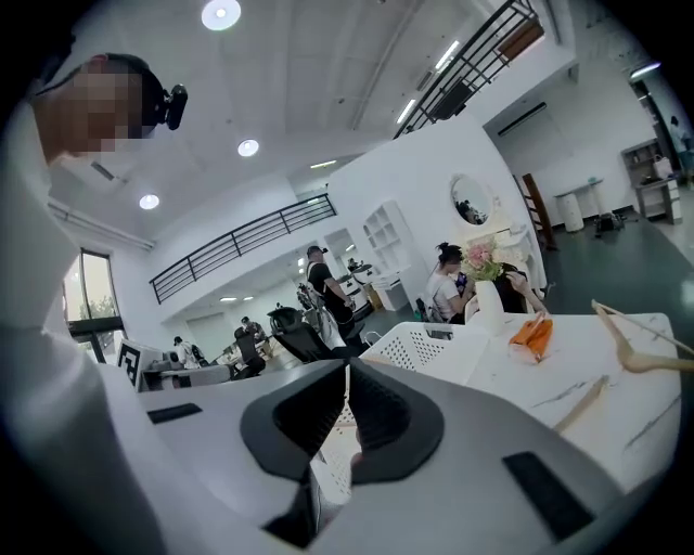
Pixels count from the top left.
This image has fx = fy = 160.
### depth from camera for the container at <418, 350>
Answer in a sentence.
Measured from the camera, the container at <418, 350> is 0.43 metres away.

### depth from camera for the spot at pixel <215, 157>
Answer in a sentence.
Measured from the camera, the spot at pixel <215, 157> is 3.05 metres away.

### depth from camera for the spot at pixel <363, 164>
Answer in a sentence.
Measured from the camera, the spot at pixel <363, 164> is 2.72 metres away.

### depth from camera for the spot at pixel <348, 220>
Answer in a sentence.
Measured from the camera, the spot at pixel <348, 220> is 4.32 metres away.

